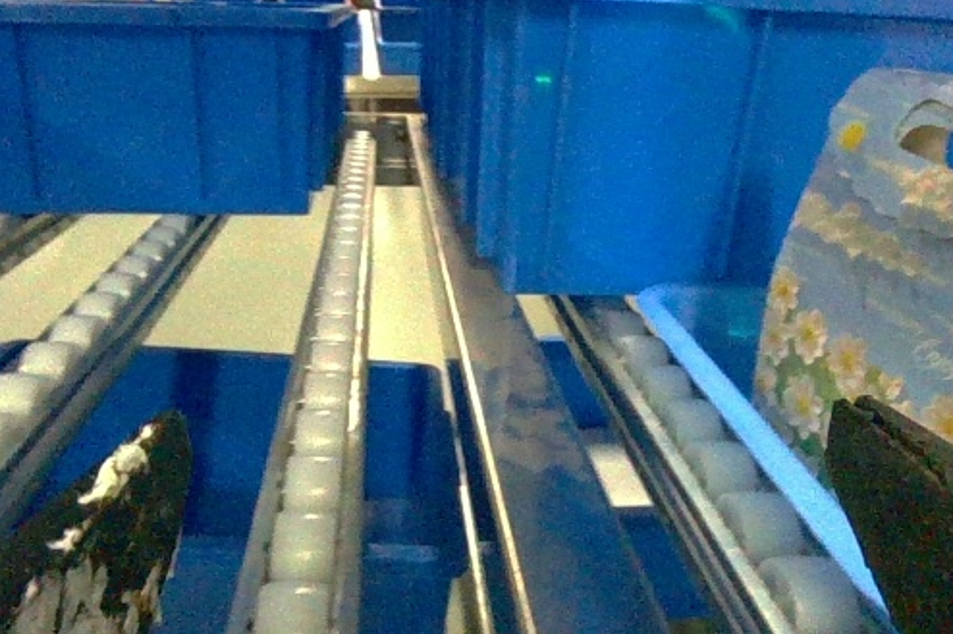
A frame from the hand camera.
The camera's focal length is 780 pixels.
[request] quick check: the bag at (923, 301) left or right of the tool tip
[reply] Right.
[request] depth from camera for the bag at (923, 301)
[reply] Approximately 0.268 meters.
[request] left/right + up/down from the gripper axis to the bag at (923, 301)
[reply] 0.159 meters right and 0.081 meters down.
